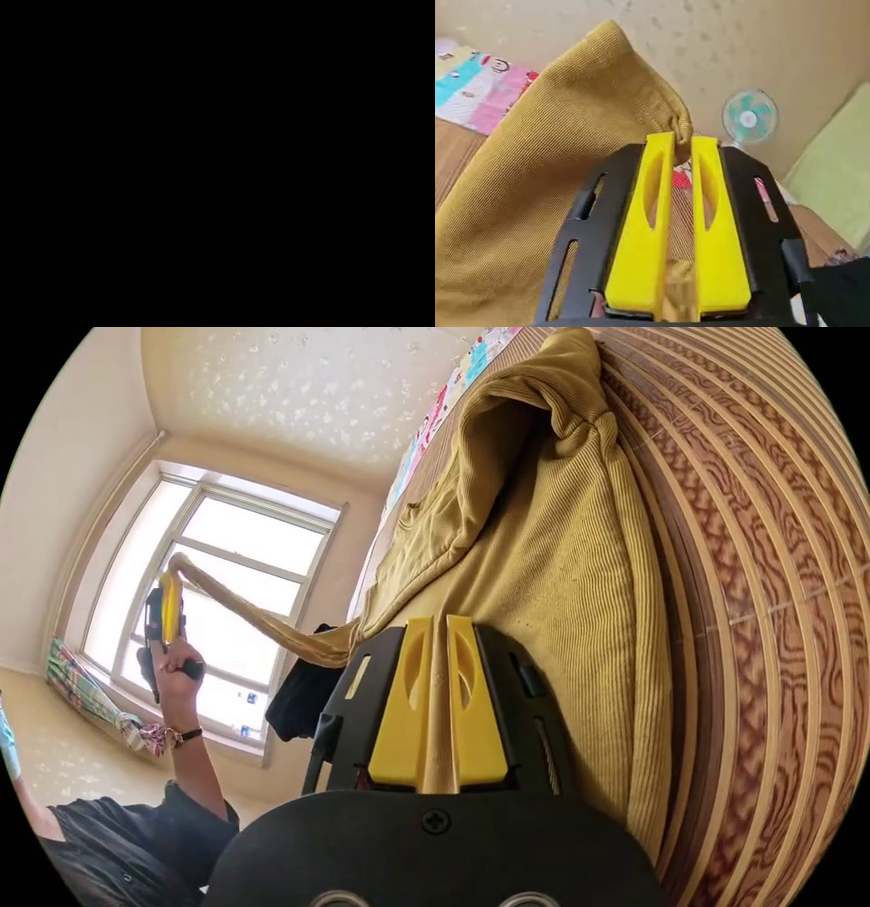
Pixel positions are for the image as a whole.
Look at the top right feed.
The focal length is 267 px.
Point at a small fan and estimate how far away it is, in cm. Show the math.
Pixel: (749, 119)
Endpoints: (725, 131), (776, 105)
Apparent size = √((776 − 725)² + (131 − 105)²) = 57 px
Physical size ≈ 34.8 cm
Distance = focal length × physical size / apparent size = 267 × 34.8 / 57 = 163.0 cm
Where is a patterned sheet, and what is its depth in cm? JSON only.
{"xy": [462, 86], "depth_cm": 76.8}
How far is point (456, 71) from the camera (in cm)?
82.8
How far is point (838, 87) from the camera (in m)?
2.160
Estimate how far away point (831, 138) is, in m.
2.205
